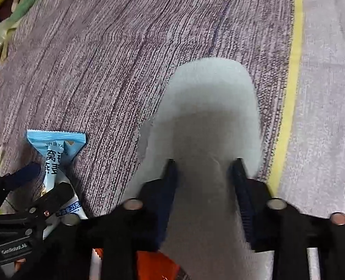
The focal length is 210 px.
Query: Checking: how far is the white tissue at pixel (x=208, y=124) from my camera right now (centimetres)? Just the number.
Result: 14
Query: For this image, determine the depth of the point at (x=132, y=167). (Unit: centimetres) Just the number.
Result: 20
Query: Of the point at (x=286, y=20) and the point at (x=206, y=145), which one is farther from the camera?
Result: point at (x=286, y=20)
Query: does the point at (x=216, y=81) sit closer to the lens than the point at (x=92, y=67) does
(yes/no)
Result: yes
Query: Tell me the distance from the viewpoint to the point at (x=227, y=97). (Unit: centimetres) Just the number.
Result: 14
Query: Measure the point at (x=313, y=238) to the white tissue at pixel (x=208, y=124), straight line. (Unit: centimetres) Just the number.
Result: 10
